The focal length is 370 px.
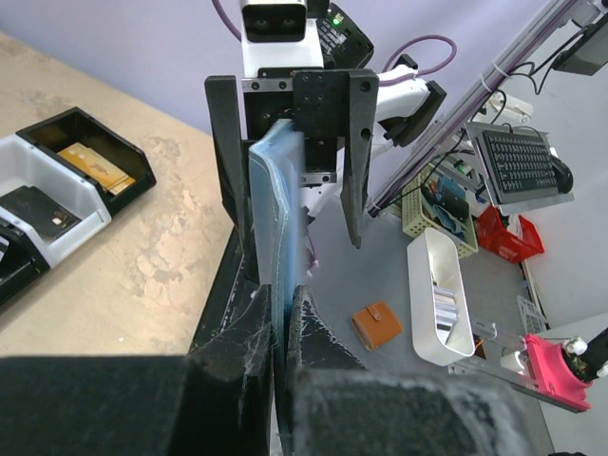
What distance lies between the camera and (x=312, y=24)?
10.87 inches

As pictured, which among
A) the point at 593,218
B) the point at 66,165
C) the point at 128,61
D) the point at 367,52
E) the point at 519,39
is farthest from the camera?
the point at 593,218

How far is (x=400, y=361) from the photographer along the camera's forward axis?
2.483 ft

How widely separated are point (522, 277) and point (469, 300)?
3.060ft

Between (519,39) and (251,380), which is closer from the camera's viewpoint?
(251,380)

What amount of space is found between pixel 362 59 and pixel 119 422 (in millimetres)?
357

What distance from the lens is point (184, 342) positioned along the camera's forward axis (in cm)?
57.8

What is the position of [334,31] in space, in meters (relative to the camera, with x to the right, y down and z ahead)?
(0.023, -0.174, 0.321)

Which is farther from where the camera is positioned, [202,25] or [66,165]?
[202,25]

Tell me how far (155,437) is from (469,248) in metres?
1.091

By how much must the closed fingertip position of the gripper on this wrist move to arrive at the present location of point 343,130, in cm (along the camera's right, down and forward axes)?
(3.5, -10.3, 13.8)

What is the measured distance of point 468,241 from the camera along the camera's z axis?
1.047m

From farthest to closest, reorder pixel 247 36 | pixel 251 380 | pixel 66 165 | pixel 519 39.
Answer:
pixel 519 39 → pixel 66 165 → pixel 247 36 → pixel 251 380

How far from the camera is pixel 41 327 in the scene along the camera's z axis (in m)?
0.496

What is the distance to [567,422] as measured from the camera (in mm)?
2193

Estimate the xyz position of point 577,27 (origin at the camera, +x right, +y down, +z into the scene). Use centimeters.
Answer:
(48.5, -36.9, 66.1)

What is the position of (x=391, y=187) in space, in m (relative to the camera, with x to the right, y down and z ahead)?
(0.216, -0.113, 0.963)

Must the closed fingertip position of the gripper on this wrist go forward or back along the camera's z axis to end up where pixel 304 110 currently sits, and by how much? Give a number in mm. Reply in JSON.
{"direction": "forward", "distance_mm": 128}

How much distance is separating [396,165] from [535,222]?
2987 mm

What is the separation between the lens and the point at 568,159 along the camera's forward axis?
2742mm

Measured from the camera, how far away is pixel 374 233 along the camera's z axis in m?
0.977

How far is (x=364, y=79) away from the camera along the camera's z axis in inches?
10.14

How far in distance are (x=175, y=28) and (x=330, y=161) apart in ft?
2.148

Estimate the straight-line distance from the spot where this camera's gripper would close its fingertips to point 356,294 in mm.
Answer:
682

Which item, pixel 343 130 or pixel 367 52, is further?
pixel 367 52

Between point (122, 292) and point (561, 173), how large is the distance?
3.351ft

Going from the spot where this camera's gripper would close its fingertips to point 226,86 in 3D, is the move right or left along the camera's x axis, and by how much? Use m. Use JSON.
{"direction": "left", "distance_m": 0.048}
